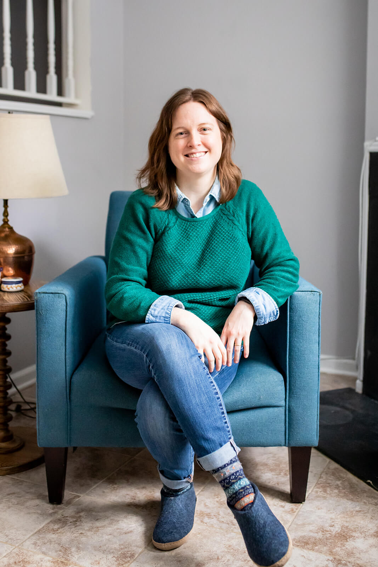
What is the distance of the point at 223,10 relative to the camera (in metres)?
2.48

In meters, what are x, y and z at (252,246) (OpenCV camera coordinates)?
(0.18, -0.11, 1.54)

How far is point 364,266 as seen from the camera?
2289mm

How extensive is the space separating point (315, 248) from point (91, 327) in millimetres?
1278

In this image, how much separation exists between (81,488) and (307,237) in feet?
4.97

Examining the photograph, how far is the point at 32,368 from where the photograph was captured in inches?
94.0

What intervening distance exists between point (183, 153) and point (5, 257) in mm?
712

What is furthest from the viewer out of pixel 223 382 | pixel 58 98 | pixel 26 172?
pixel 58 98

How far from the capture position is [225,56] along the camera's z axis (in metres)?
2.51

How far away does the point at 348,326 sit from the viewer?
2.54m

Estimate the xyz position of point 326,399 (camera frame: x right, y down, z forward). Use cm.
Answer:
(57, 49, 225)

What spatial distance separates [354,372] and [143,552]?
155 cm

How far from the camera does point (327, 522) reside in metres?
1.43

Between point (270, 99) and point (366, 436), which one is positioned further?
point (270, 99)

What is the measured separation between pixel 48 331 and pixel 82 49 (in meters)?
1.60

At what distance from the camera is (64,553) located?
130 centimetres

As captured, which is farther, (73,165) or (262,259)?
(73,165)

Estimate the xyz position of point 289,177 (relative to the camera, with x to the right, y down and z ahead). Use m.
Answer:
(0.47, -0.49, 2.50)

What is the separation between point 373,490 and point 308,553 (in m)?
0.39

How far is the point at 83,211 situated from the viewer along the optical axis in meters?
2.56

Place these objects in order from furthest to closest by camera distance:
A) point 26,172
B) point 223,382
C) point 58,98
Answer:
point 58,98
point 26,172
point 223,382

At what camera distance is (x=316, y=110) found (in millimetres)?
2408

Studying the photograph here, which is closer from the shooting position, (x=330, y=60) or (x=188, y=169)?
(x=188, y=169)
